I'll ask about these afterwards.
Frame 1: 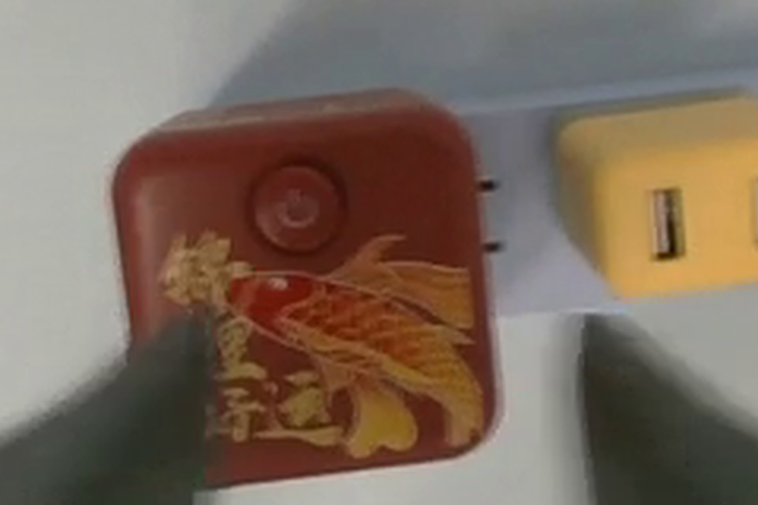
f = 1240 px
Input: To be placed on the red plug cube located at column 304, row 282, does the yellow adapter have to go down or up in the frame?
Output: down
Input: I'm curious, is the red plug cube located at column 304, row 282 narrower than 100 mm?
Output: yes
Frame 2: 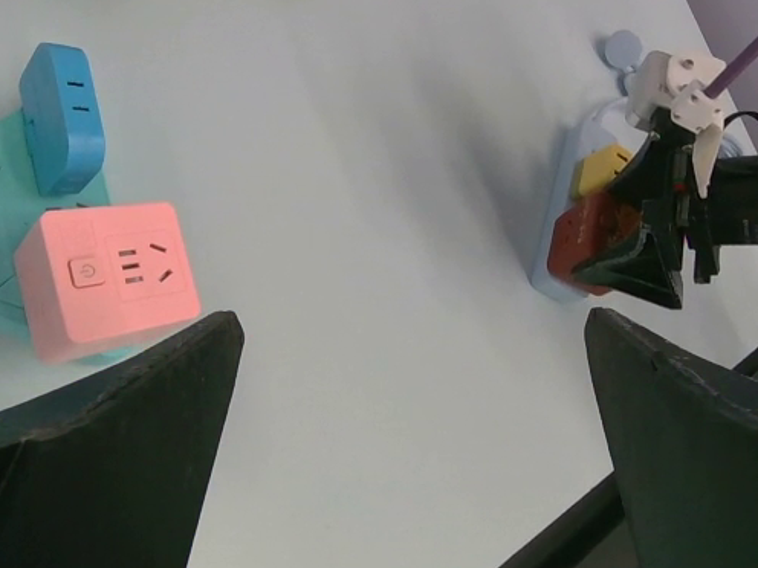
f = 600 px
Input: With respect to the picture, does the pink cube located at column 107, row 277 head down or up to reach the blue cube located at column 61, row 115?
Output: up
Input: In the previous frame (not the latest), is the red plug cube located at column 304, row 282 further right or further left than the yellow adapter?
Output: left
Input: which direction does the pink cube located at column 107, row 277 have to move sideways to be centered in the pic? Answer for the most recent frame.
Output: right
